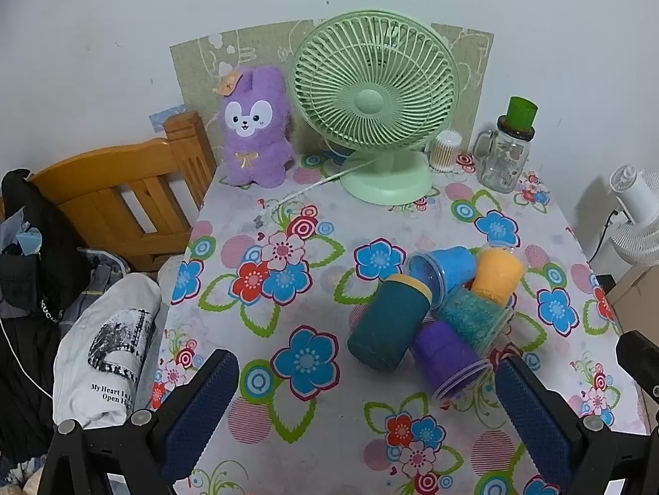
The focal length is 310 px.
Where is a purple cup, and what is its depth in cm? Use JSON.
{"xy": [450, 358], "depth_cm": 31.2}
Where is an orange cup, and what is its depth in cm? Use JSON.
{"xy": [498, 275], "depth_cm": 38.0}
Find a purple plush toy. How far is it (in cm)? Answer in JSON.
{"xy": [256, 129], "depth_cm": 47.4}
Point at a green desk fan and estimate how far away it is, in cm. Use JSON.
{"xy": [377, 104], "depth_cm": 33.7}
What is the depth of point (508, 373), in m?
0.098
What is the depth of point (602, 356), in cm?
35.8
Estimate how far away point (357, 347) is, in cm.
33.9
